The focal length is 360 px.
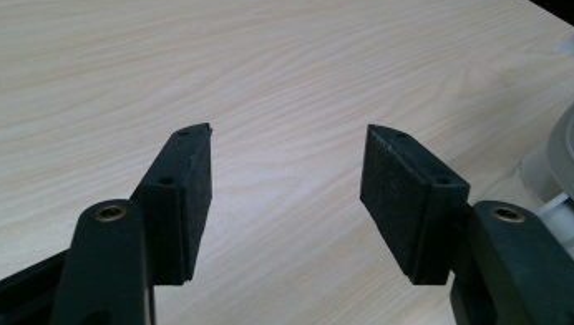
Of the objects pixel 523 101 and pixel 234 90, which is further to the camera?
pixel 523 101

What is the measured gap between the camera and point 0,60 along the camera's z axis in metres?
0.27

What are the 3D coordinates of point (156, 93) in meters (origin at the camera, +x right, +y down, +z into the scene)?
(-0.104, -0.055, 0.279)

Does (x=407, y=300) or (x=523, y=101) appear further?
(x=523, y=101)

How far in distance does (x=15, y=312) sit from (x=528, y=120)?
1.360ft

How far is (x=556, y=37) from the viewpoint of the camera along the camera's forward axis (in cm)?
48.1

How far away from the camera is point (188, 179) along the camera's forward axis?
0.08m

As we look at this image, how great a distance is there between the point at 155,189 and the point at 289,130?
21.3 cm

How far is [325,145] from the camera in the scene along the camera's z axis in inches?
11.17

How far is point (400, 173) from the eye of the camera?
8.9 cm

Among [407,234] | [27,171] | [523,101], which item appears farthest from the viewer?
[523,101]

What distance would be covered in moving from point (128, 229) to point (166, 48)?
11.07 inches

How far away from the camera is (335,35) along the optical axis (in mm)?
380

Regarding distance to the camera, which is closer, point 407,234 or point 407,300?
point 407,234

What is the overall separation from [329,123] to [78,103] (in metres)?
0.19

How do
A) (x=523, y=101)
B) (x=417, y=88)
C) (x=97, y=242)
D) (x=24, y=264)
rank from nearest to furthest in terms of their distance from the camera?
(x=97, y=242) < (x=24, y=264) < (x=417, y=88) < (x=523, y=101)

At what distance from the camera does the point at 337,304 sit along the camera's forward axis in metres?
0.21

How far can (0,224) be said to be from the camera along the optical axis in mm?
195

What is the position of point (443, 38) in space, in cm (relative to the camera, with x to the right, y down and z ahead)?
(18.0, -14.3, 42.2)

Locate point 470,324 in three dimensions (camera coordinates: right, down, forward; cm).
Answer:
(3.4, 3.0, 7.0)

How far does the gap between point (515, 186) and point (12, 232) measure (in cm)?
35.5

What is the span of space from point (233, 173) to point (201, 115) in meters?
0.06

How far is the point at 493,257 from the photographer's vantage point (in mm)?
65
